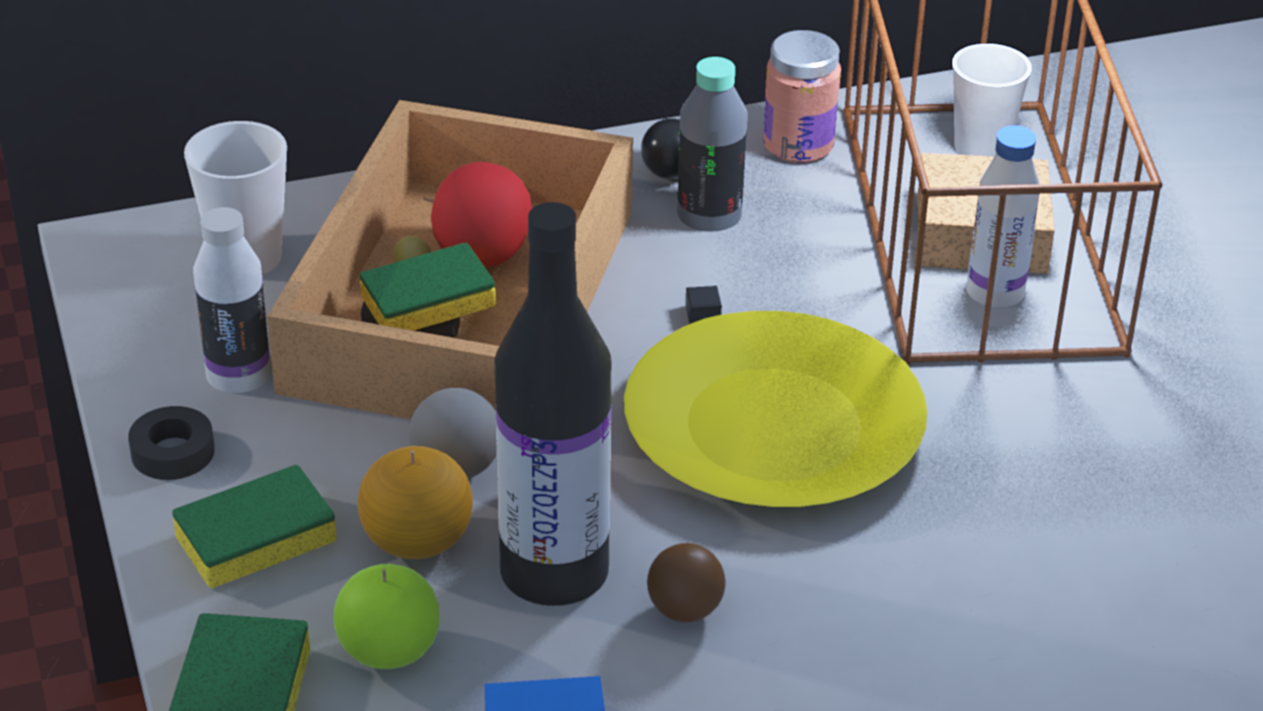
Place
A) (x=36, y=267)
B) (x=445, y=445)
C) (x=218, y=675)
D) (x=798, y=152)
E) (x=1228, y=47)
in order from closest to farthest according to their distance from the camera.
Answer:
(x=218, y=675) → (x=445, y=445) → (x=798, y=152) → (x=1228, y=47) → (x=36, y=267)

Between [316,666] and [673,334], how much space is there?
40.9cm

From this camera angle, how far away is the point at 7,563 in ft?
9.784

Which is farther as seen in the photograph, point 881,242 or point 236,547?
point 881,242

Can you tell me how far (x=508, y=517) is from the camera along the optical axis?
5.375 feet

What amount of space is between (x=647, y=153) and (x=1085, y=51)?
460 mm

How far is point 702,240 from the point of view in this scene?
200.0cm

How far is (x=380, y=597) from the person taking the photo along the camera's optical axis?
1.585 m

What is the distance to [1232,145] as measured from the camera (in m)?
2.119

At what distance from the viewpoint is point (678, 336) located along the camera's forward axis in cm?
186.7

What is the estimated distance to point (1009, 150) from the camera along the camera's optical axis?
185.4cm

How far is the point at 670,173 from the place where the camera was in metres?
2.043

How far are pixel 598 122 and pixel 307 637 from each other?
105.2 cm

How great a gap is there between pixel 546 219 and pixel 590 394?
12.5 cm

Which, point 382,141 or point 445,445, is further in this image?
point 382,141

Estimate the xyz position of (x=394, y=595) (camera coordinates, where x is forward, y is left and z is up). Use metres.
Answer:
(1.587, 0.154, -0.156)

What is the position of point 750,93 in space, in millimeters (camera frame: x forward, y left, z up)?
(2600, -127, 279)

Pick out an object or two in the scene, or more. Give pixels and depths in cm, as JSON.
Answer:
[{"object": "jar", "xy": [801, 96], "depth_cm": 204.0}, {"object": "block", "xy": [703, 302], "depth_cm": 190.4}]
